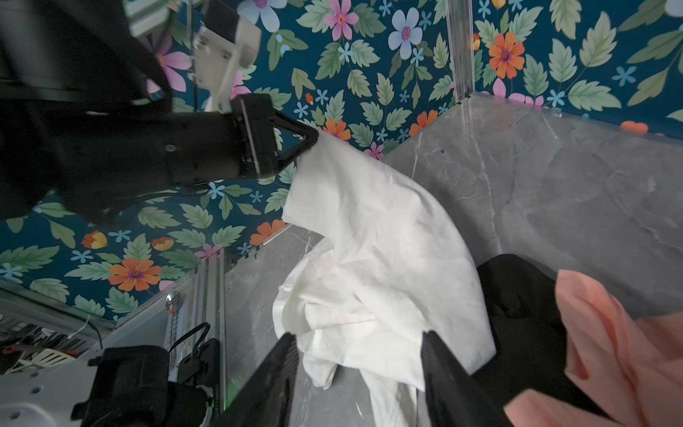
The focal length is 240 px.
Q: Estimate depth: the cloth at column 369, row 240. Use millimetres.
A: I'd estimate 291 mm.
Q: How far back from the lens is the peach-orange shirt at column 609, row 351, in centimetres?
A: I'd estimate 17.7 cm.
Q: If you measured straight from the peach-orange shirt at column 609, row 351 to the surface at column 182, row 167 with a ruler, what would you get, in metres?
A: Best guess: 0.343 m.
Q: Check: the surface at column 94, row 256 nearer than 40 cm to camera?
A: No.
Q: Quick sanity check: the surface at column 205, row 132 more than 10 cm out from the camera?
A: Yes.
